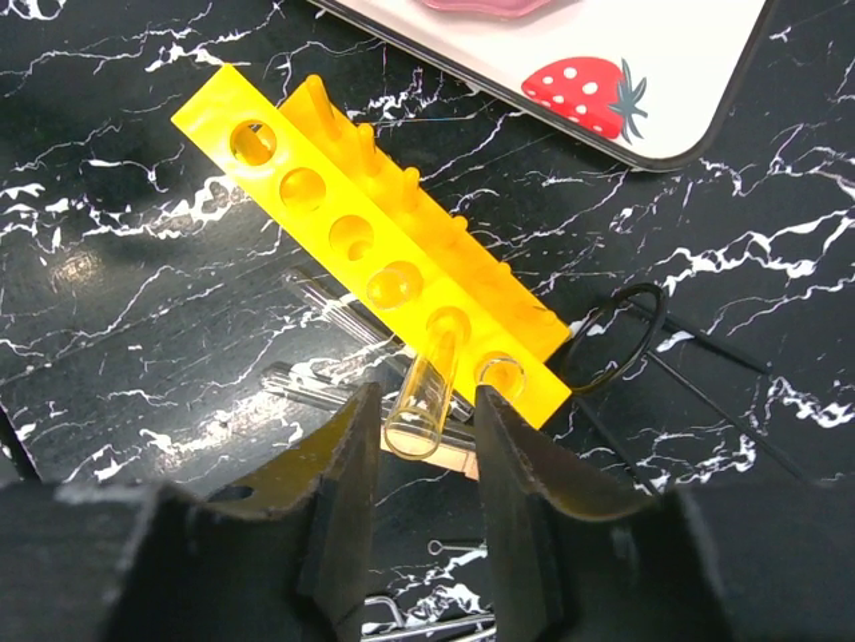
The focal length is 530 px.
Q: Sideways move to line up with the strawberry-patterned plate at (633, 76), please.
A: right by 136 mm
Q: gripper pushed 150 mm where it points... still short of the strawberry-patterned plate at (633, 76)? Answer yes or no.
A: yes
